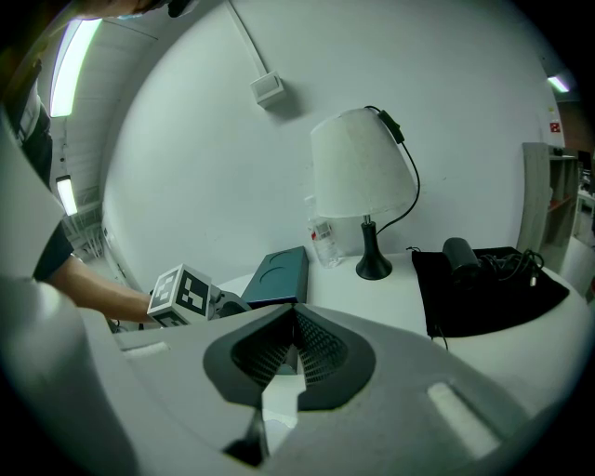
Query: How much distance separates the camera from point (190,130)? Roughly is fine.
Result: about 41 cm
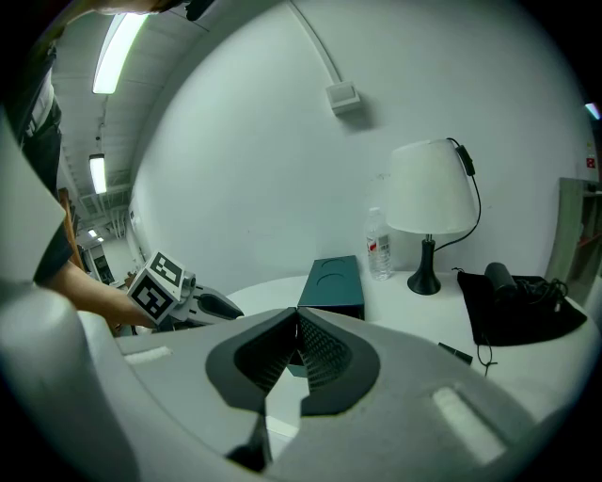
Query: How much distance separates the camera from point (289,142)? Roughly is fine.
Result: about 44 cm
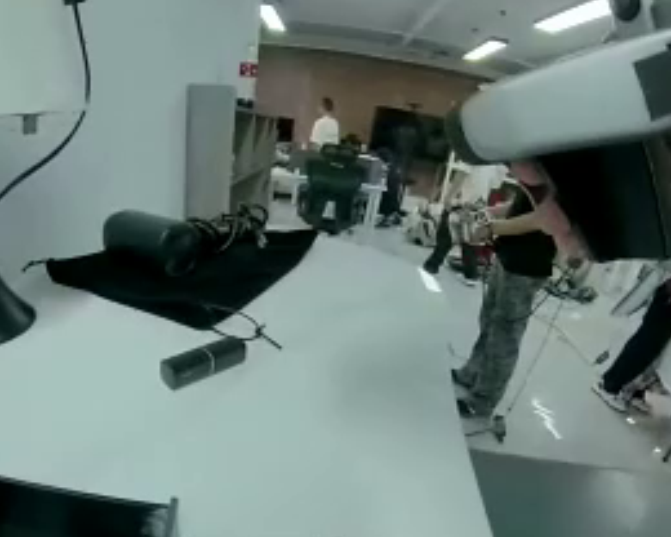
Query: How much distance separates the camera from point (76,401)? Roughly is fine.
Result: about 23 cm
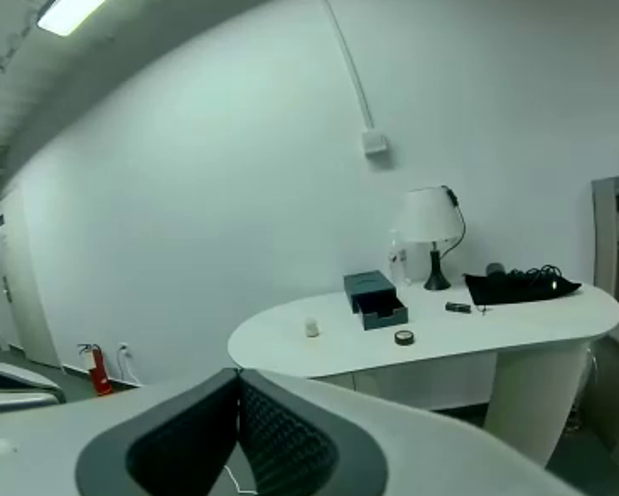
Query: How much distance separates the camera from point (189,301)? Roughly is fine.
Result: about 127 cm
